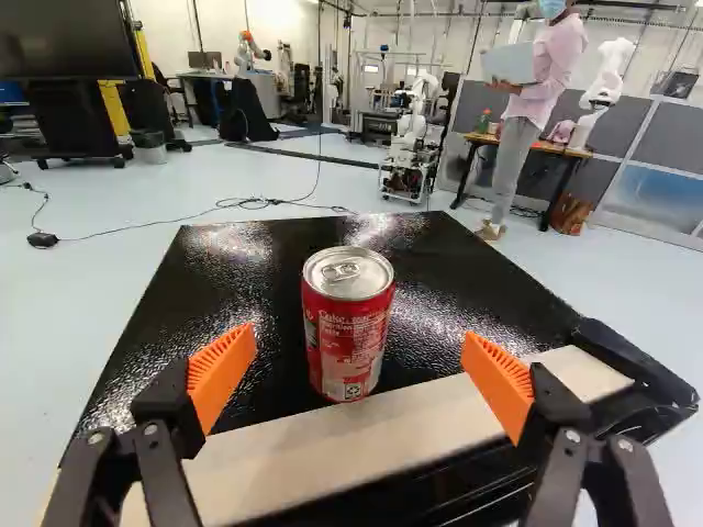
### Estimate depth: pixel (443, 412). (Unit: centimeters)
19.7 centimeters

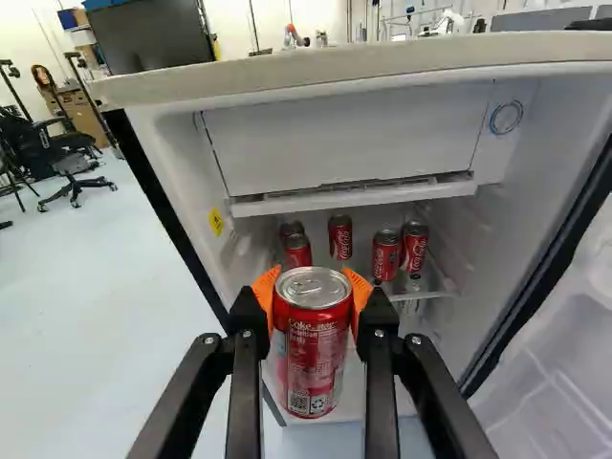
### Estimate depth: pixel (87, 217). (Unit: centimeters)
184.8 centimeters

